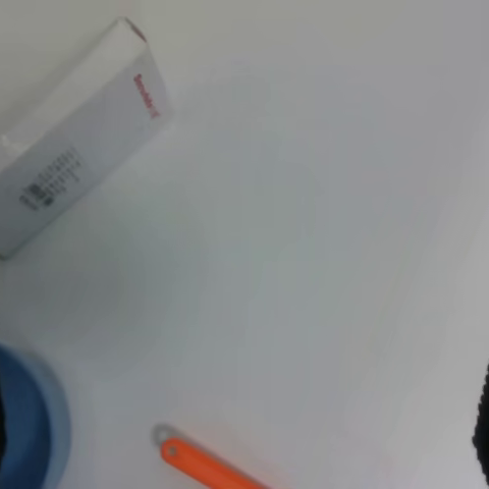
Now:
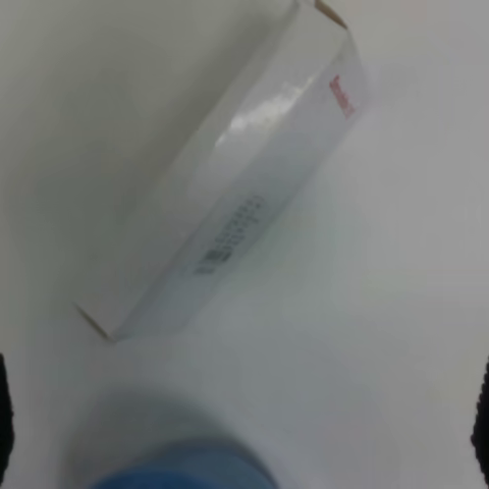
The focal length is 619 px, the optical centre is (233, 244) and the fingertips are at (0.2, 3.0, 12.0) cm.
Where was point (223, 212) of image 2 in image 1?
[46, 153]
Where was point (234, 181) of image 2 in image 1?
[58, 126]
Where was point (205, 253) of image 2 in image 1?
[29, 184]
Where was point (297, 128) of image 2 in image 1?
[108, 106]
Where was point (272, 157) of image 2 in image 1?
[88, 120]
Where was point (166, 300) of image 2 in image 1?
out of view
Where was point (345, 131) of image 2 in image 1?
[151, 132]
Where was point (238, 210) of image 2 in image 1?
[60, 157]
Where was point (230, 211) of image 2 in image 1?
[53, 154]
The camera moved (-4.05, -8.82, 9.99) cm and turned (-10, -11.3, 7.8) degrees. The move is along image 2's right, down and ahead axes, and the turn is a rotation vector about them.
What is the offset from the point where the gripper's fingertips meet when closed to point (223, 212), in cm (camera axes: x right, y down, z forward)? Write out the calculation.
In image 1: (46, 153)
Lens distortion: small
Corrected for the turn = (46, 153) rotated by (10, 11.3, -7.8) degrees = (151, 63)
Shift in y = 63 − 212 = -149 px
Pixels from centre = 63 − 244 = -181 px
Depth = (focal length × move down − pixels from centre × move ahead) ÷ shift = (619 × (-8.82) − (-181) × 9.99) ÷ (-149) = (-5459.58 − (-1808.19)) ÷ (-149) = -3651.39 ÷ (-149) = 24.5 cm
Right of the camera = (x − centre x) × depth ÷ focal length = (223 − 233) × 24.5 ÷ 619 = -0.4 cm
Down from the camera = (y − centre y) × depth ÷ focal length = (212 − 244) × 24.5 ÷ 619 = -1.3 cm
From the fingertips = (right, down, depth) − fingertips = (-0.4, -1.3, 24.5) − (0.2, 3.0, 12.0) = (-0.6, -4.3, 12.5) cm
Would closing now pinch that exact spot? no
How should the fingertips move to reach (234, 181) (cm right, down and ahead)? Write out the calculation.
In image 1: (58, 126)
Lens distortion: small
Corrected for the turn = (58, 126) rotated by (10, 11.3, -7.8) degrees = (158, 33)
Shift in y = 33 − 181 = -148 px
Pixels from centre = 33 − 244 = -211 px
Depth = (focal length × move down − pixels from centre × move ahead) ÷ shift = (619 × (-8.82) − (-211) × 9.99) ÷ (-148) = (-5459.58 − (-2107.89)) ÷ (-148) = -3351.69 ÷ (-148) = 22.6 cm
Right of the camera = (x − centre x) × depth ÷ focal length = (234 − 233) × 22.6 ÷ 619 = 0.0 cm
Down from the camera = (y − centre y) × depth ÷ focal length = (181 − 244) × 22.6 ÷ 619 = -2.3 cm
From the fingertips = (right, down, depth) − fingertips = (0.0, -2.3, 22.6) − (0.2, 3.0, 12.0) = (-0.2, -5.3, 10.6) cm
Would closing now pinch that exact spot? no
